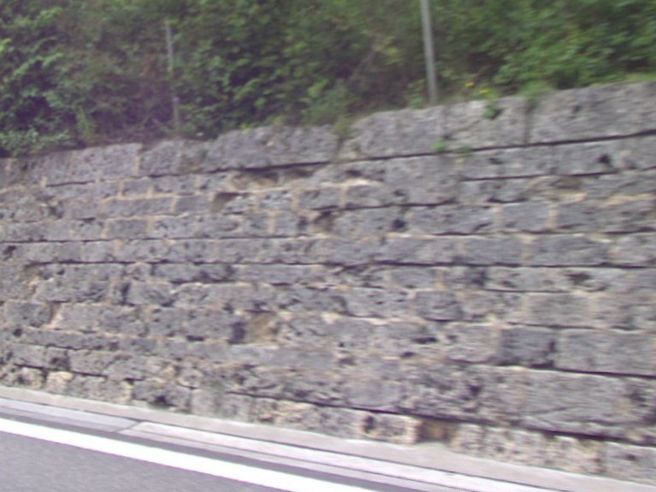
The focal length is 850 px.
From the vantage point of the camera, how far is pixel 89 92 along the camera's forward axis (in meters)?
8.51

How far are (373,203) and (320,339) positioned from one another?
1.06 metres

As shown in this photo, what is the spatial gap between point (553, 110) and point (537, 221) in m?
0.72

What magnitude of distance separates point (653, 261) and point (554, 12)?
198cm

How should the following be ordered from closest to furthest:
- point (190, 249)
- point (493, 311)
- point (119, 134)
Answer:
1. point (493, 311)
2. point (190, 249)
3. point (119, 134)

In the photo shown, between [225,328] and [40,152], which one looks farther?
[40,152]

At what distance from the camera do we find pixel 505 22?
21.9 ft

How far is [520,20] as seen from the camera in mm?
6693

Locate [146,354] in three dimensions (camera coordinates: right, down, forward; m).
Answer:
(-1.57, 0.92, 7.27)

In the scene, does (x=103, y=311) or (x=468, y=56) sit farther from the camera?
(x=103, y=311)

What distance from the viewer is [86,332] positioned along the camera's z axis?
767 centimetres

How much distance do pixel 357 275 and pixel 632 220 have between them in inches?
72.4

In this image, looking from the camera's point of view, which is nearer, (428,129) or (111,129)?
(428,129)

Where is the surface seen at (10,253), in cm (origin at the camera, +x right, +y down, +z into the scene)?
(-328, 9, 847)

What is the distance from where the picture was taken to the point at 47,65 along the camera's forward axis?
335 inches

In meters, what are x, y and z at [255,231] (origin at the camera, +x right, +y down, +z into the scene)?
(-0.61, -0.12, 7.03)

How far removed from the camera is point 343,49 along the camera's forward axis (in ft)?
24.1

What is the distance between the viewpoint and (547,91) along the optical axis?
7018mm

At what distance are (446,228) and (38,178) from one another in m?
4.47

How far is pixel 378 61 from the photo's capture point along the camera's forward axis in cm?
745

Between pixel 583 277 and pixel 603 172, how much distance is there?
66cm

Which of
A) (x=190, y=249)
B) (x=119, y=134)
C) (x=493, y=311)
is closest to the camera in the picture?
(x=493, y=311)

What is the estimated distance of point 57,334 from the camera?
25.5 ft
